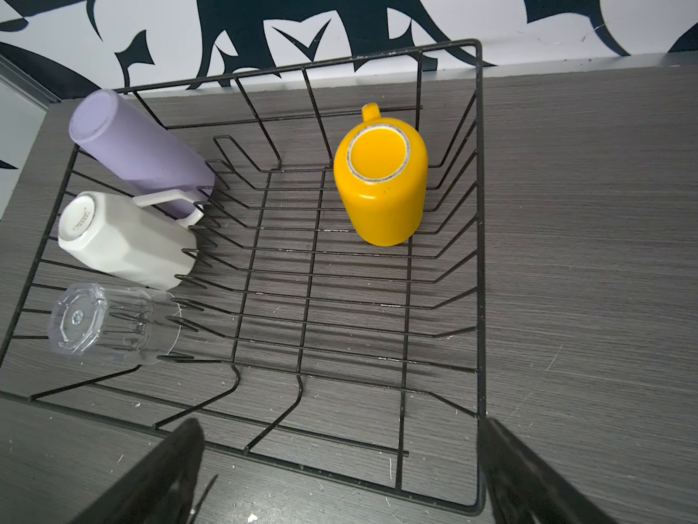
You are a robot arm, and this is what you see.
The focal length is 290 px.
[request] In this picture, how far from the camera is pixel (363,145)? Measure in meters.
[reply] It's about 0.245 meters away.
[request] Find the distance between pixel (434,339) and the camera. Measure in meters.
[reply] It's about 0.309 meters away.
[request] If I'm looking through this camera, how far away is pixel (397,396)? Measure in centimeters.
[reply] 30.1 centimeters or so.
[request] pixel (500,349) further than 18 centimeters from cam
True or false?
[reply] True.
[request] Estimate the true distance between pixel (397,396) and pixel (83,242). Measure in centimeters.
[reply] Around 32.7 centimeters, point to point.
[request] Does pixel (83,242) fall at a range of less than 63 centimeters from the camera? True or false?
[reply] True.
